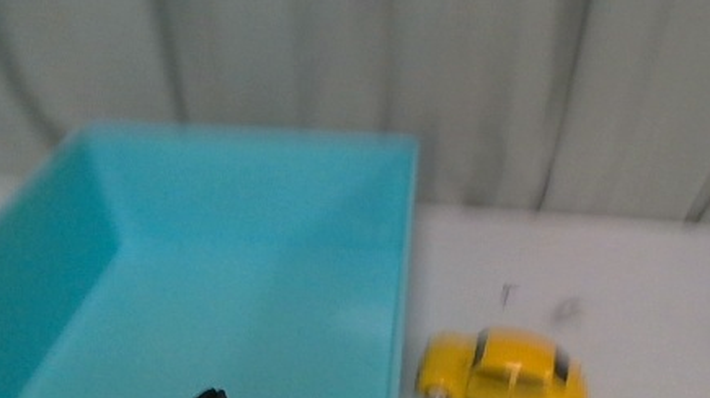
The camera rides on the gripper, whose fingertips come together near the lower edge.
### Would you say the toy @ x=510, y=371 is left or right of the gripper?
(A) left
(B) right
B

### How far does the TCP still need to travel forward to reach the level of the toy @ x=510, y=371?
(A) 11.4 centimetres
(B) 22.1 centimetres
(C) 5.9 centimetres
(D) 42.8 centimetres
B

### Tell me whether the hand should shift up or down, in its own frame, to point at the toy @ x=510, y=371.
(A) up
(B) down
B

